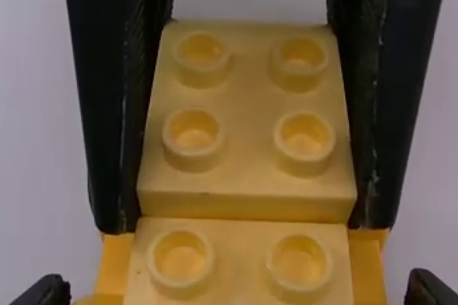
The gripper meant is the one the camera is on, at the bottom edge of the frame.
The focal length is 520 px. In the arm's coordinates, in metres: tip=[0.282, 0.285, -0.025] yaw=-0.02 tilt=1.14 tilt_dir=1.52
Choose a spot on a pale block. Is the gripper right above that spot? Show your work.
Pale block: pixel (247, 116)
Where the gripper would land: (237, 304)
Error right in the image ≈ 0.000 m
Error up in the image ≈ 0.018 m
Image right, in the arm's axes = (cos(yaw), sin(yaw)) = (cos(-0.02), sin(-0.02)) = (1.000, -0.020)
Image up, in the arm's axes = (-sin(yaw), cos(yaw)) = (0.020, 1.000)
Move = error right * image right + error up * image up = 0.000 * (1.000, -0.020) + 0.018 * (0.020, 1.000) = (0.000, 0.018) m
New position = tip + move = (0.282, 0.285) + (0.000, 0.018) = (0.282, 0.303) m
Length of the move = sqrt(0.000^2 + 0.018^2) = 0.018 m
Lined up (within 0.02 m)? 0.018 < 0.02, so yes
